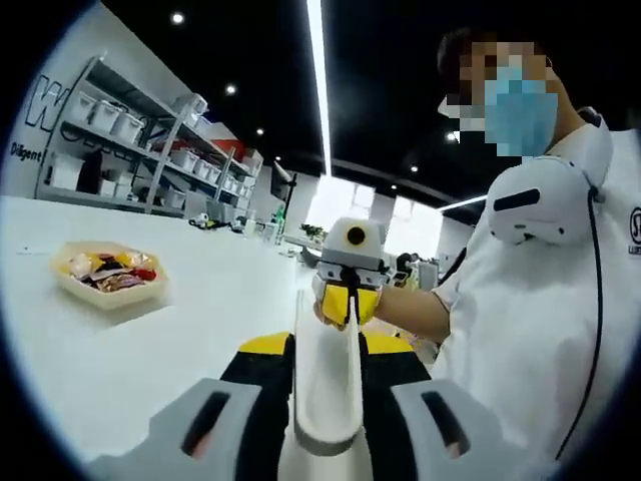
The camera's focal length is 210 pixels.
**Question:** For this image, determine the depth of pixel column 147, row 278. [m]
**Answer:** 0.240 m

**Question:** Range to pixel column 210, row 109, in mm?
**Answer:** 2815 mm

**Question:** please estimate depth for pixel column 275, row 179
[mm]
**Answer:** 2069 mm

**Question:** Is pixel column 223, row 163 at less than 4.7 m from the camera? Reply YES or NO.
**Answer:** YES

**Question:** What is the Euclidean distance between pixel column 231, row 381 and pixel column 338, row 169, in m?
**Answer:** 5.478 m

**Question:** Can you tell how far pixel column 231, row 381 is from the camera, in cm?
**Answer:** 6.0 cm

